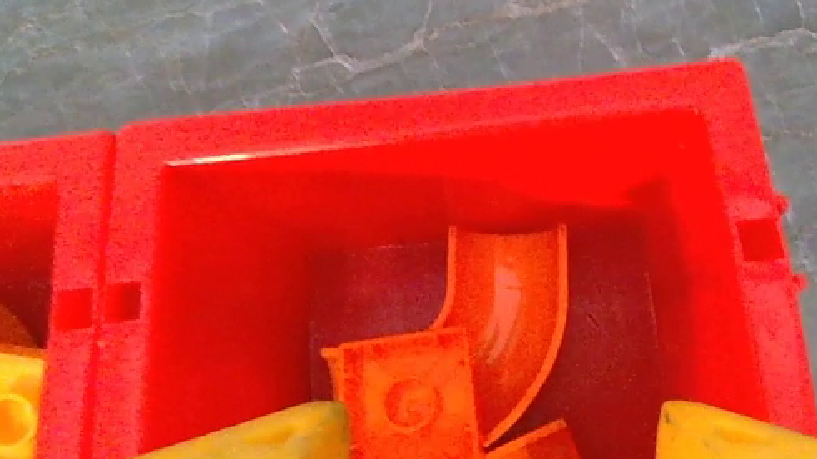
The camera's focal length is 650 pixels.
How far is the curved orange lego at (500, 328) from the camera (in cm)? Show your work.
Real size ≈ 5.1 cm
Edges: (500, 235), (500, 436)
Size in pixels = 436 - 235 = 201 px
Distance from the camera = focal length × real size / size in pixels = 650 × 5.1 / 201 = 16.5 cm
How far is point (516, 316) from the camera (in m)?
0.168
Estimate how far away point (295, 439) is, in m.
0.078
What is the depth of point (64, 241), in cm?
11.8
